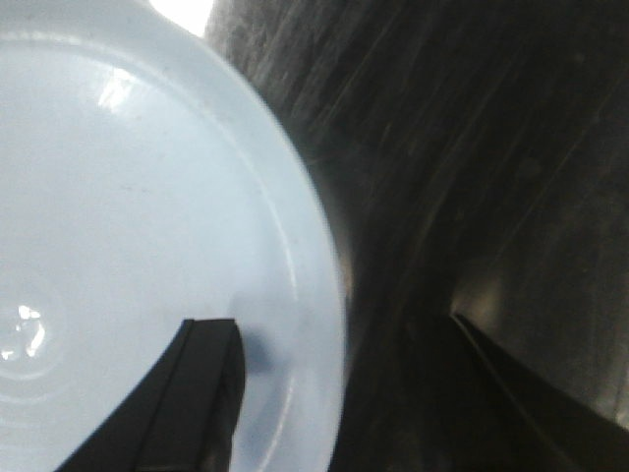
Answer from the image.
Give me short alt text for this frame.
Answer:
Close-up of a pale round object against a dark scuffed surface, with black gripper fingers at the bottom edge.
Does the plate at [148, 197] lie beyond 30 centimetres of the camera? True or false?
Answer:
false
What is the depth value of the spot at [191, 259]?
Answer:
13.0 centimetres
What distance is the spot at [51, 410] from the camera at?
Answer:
13.1 centimetres
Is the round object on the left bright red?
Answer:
No, it's a pale bluish white.
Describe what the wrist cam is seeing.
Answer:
A smooth, round, pale object with a raised rim fills the left side of the view and is partly cut off by the frame. It's against a dark, scratched surface with some reflections. Two dark gripper fingers reach in from the bottom.
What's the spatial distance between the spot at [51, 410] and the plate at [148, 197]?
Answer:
6.3 centimetres
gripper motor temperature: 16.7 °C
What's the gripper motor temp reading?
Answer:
The gripper motor temperature reads 16.7 °C.
